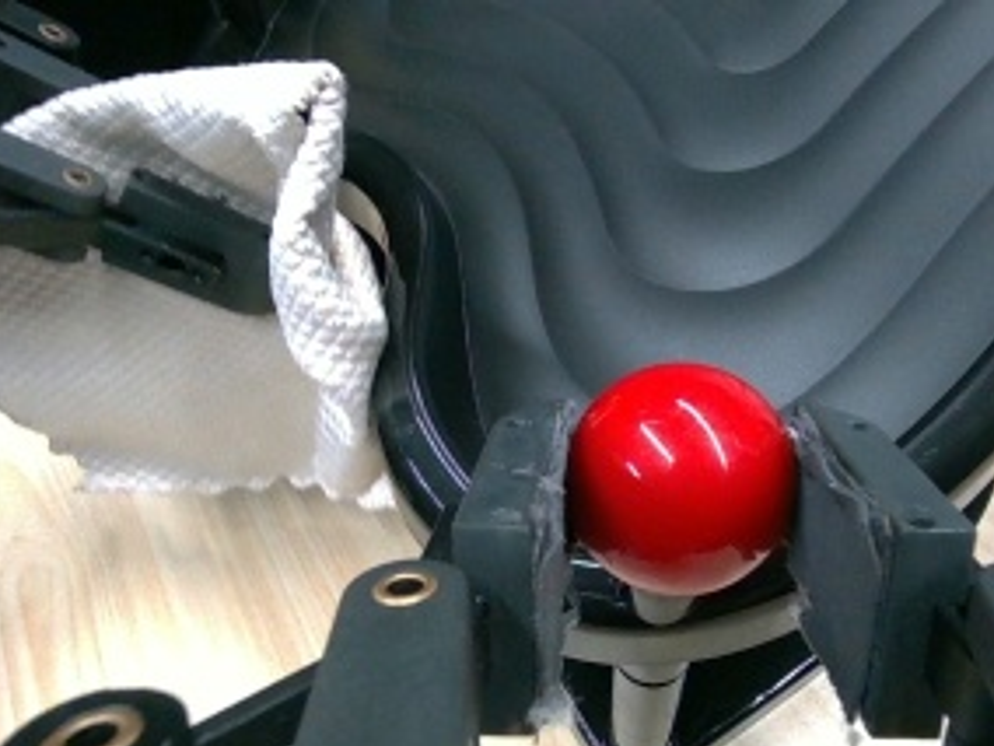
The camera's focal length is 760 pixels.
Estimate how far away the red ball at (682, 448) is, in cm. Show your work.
Physical size ≈ 2.8 cm
Edges: (682, 365), (682, 593)
Apparent size = 593 − 365 = 228 px
Depth = focal length × physical size / apparent size = 760 × 2.8 / 228 = 9.3 cm
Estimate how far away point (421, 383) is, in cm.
15.4
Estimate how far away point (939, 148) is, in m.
0.149
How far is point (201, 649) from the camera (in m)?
0.231
